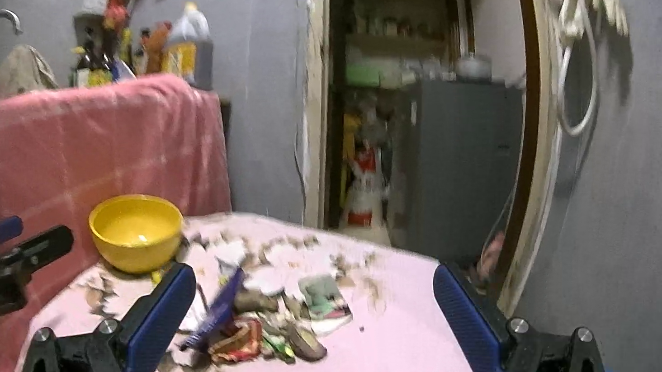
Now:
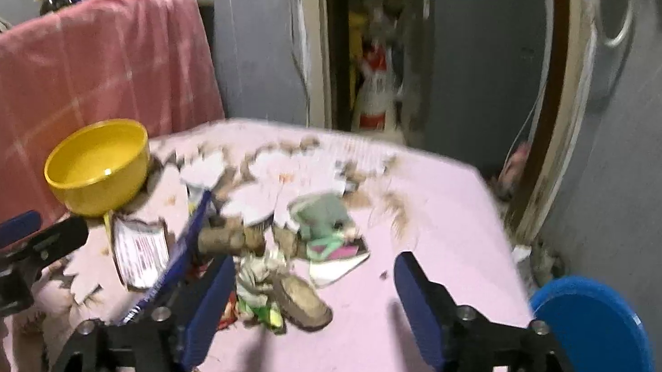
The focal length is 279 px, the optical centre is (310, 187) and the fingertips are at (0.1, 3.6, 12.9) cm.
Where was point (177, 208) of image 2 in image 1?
[206, 278]
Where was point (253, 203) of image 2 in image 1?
[269, 280]
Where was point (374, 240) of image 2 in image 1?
[355, 308]
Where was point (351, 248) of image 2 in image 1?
[340, 312]
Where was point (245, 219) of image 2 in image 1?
[263, 291]
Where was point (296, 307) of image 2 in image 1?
[305, 343]
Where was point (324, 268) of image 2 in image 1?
[321, 324]
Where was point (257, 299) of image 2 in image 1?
[277, 339]
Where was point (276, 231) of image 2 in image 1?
[286, 300]
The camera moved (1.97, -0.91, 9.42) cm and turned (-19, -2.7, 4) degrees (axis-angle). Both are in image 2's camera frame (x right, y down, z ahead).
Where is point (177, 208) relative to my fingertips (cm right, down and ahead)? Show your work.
Same point in image 1: (206, 278)
Lens distortion: small
Corrected for the turn = (206, 278) rotated by (19, 2.7, -4) degrees = (229, 188)
Disparity in x = 229 - 177 = 52 px
Pixels from centre = 229 - 310 = -81 px
Depth = (focal length × move right - pixels from centre × move ahead) / disparity = (279 × 1.97 - (-81) × 9.42) / 52 = (549.63 - (-763.02)) / 52 = 1312.65 / 52 = 25.2 cm
Right of the camera ≈ -13.1 cm
Down from the camera ≈ 2.1 cm
From the fingertips = (right, down, depth) - fingertips = (-13.1, 2.1, 25.2) - (0.1, 3.6, 12.9) = (-13.2, -1.5, 12.3) cm
Between the fingers? no
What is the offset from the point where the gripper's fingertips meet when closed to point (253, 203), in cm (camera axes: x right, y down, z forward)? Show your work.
Same point in image 1: (269, 280)
Lens distortion: small
Corrected for the turn = (269, 280) rotated by (19, 2.7, -4) degrees = (287, 186)
Disparity in x = 287 - 253 = 34 px
Pixels from centre = 287 - 310 = -23 px
Depth = (focal length × move right - pixels from centre × move ahead) / disparity = (279 × 1.97 - (-23) × 9.42) / 34 = (549.63 - (-216.66)) / 34 = 766.29 / 34 = 22.5 cm
Right of the camera = (x - centre x) × depth / focal length = (253 - 310) × 22.5 / 279 = -4.6 cm
Down from the camera = (y - centre y) × depth / focal length = (203 - 187) × 22.5 / 279 = 1.3 cm
From the fingertips = (right, down, depth) - fingertips = (-4.6, 1.3, 22.5) - (0.1, 3.6, 12.9) = (-4.7, -2.3, 9.6) cm
Between the fingers? no
